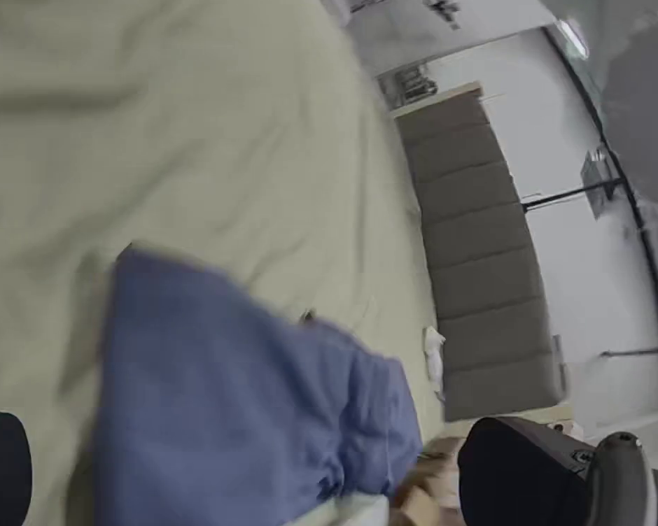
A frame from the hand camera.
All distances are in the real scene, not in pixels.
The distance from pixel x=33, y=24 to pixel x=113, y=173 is 0.090 m.
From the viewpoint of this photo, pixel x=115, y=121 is 0.178 m away.
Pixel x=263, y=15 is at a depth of 0.466 m.
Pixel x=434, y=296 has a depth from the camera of 1.263 m.
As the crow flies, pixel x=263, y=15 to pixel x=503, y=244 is 1.032 m.
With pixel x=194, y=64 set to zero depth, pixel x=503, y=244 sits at 0.954 m.
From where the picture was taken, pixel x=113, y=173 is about 0.171 m away.
